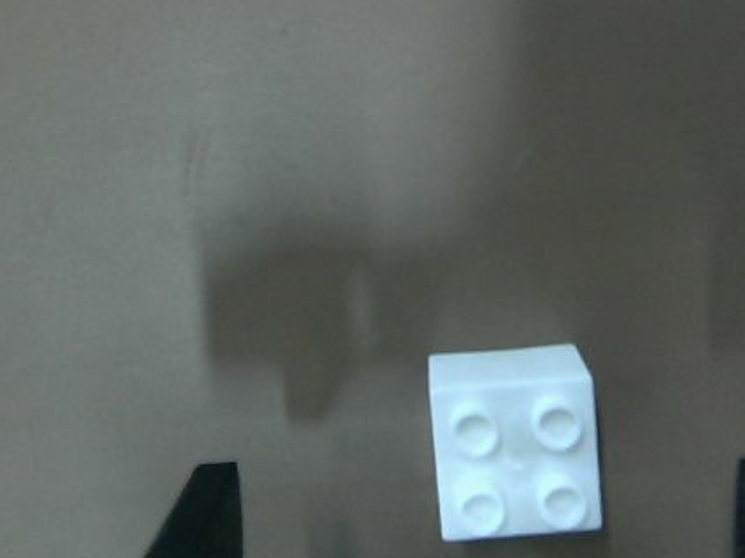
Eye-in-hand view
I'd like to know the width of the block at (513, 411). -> Close to 32 mm.
